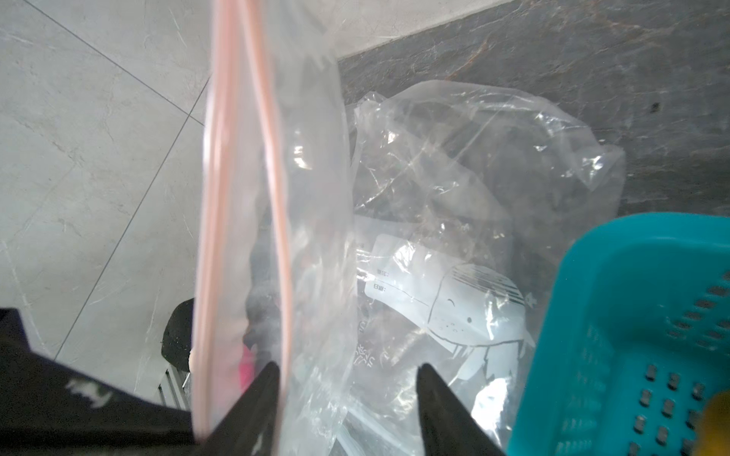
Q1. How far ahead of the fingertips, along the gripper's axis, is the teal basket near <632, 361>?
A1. 0.048 m

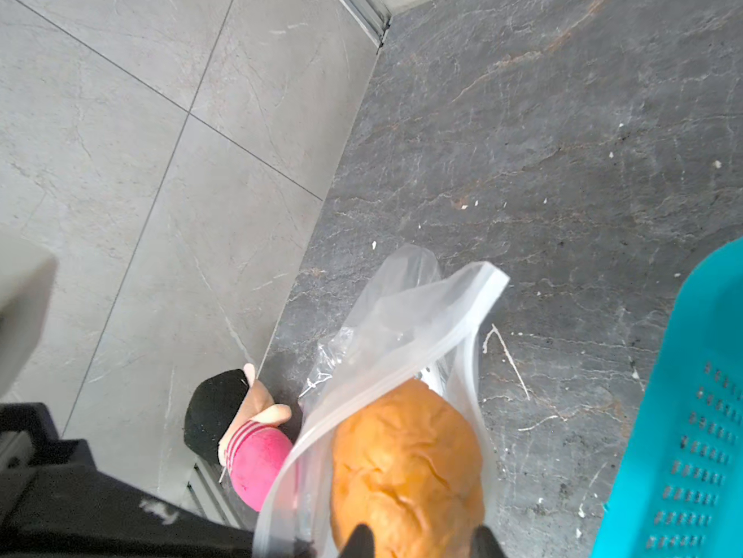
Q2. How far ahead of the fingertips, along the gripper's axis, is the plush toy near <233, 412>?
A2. 0.295 m

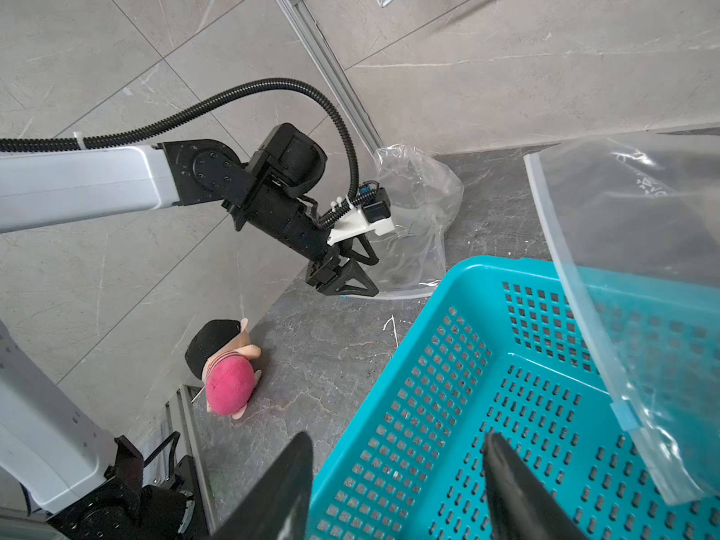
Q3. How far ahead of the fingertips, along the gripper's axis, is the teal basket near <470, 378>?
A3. 0.166 m

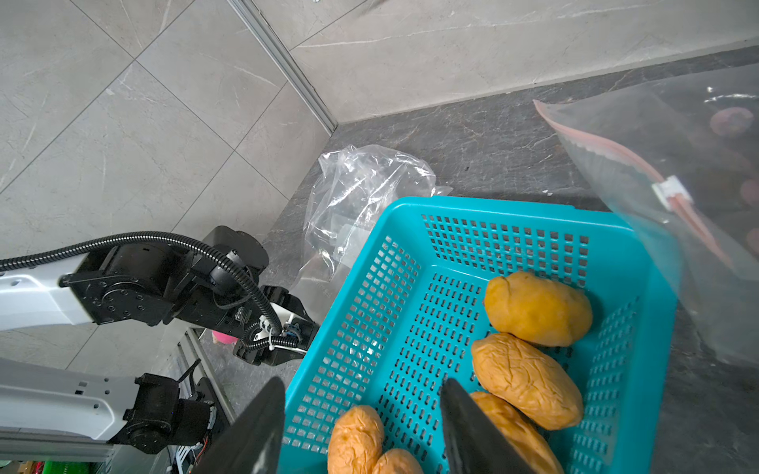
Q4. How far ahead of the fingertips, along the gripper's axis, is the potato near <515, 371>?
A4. 0.091 m

